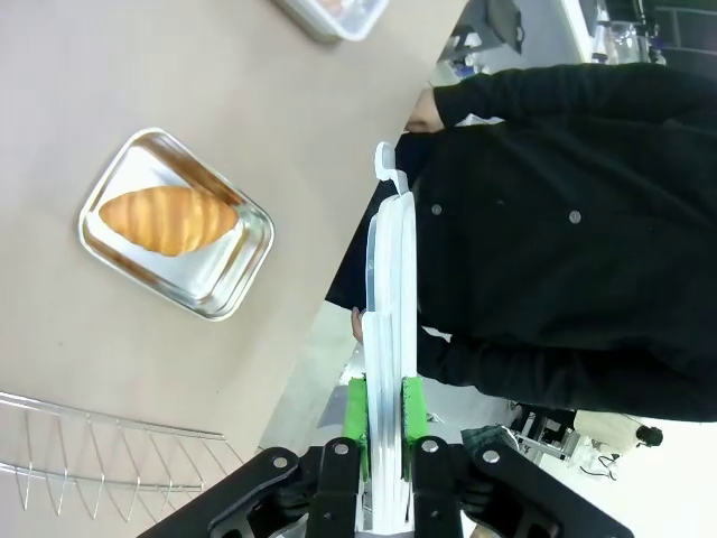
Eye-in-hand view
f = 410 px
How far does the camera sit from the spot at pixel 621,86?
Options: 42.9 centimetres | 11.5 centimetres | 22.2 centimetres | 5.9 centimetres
42.9 centimetres
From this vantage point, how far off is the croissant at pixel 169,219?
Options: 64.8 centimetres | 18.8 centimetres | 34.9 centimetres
34.9 centimetres
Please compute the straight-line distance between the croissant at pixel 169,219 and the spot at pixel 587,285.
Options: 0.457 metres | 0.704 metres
0.457 metres
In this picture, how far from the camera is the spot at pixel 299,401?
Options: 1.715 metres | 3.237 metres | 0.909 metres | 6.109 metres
1.715 metres
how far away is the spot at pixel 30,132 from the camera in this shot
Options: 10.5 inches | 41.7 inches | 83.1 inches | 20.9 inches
10.5 inches
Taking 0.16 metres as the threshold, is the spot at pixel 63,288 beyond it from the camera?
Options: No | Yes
Yes
